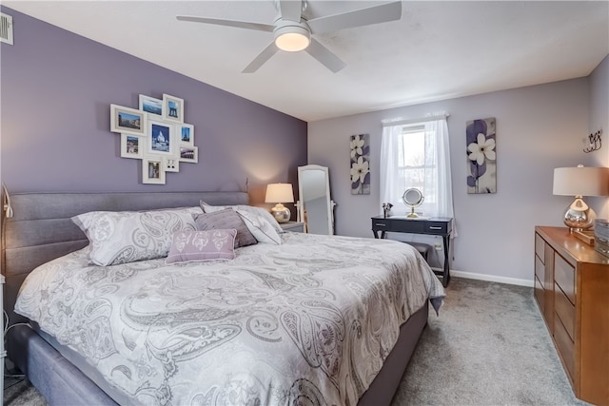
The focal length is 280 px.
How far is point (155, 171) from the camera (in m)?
2.684
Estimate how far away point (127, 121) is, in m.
2.459
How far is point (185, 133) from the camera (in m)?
2.969
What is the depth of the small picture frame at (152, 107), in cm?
265.2
